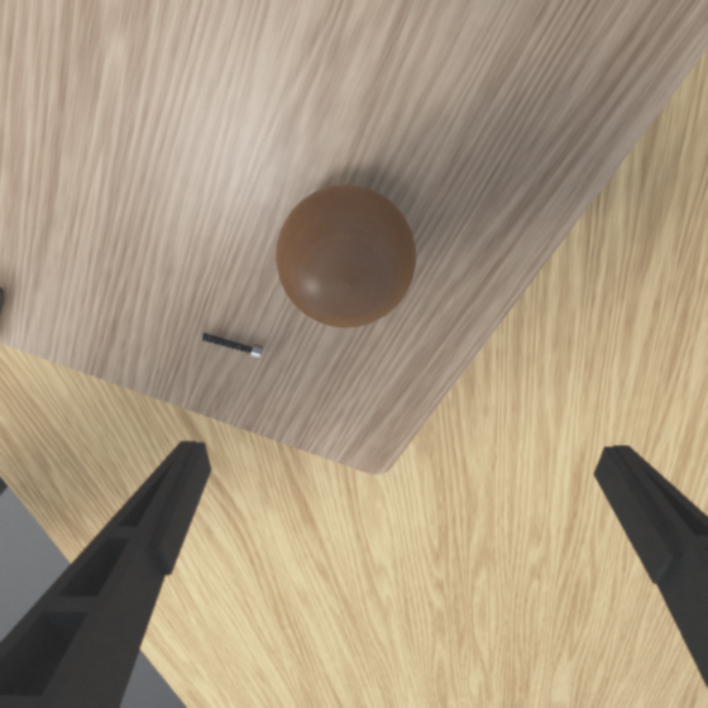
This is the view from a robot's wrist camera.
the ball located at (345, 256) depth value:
16.2 centimetres
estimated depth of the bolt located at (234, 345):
24.1 centimetres
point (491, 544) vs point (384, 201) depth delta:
16.6 centimetres
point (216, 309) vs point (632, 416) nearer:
Point (216, 309)
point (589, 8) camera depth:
17.0 centimetres
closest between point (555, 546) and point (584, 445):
Point (584, 445)
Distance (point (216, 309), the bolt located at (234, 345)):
2.1 centimetres
